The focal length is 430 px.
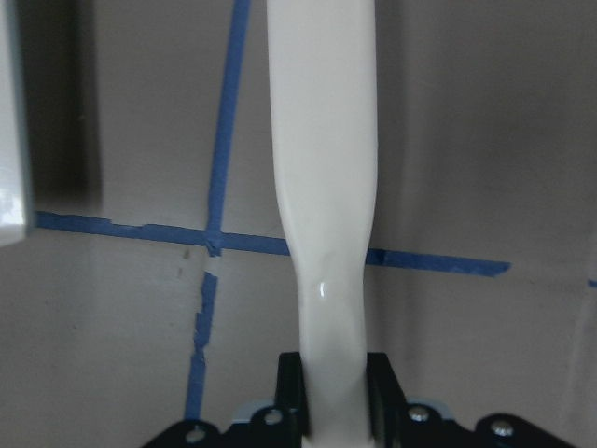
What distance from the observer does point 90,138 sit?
272 millimetres

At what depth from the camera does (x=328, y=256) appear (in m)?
0.162

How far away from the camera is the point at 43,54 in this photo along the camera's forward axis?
267 mm

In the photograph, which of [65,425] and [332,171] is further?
[65,425]

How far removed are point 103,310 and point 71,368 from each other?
0.146ft

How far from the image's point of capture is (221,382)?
0.943 ft

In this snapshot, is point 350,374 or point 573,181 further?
point 573,181

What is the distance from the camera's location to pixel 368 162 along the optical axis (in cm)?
16.7

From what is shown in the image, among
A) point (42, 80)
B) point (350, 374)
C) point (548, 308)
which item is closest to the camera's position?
point (350, 374)

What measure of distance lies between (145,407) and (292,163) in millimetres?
214

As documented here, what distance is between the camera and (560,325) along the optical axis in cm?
29.2

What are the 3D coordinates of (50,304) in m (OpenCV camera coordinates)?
(-0.162, 0.052, 0.280)

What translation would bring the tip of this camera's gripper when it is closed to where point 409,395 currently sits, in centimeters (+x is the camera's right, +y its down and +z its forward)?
(6.1, 5.8, 13.2)

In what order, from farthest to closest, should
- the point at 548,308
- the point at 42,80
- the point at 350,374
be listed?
the point at 548,308 → the point at 42,80 → the point at 350,374

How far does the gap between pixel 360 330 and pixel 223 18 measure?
21.2cm

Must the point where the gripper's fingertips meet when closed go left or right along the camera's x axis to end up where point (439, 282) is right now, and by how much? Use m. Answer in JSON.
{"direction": "right", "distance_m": 0.080}

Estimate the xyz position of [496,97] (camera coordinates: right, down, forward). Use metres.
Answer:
(0.126, -0.081, 0.279)

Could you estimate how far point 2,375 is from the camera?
0.928 ft

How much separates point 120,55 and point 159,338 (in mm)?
181

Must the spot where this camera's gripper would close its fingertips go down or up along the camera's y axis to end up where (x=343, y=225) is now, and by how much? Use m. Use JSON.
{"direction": "up", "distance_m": 0.057}

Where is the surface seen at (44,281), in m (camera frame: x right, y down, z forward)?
(-0.165, 0.037, 0.279)

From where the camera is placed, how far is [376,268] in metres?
0.285

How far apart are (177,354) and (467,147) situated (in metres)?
0.233

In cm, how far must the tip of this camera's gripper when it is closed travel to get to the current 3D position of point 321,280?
3.7

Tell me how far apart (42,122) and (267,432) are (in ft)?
0.825

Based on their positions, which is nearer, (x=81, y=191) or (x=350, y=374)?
(x=350, y=374)

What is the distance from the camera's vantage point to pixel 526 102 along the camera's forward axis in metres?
0.280
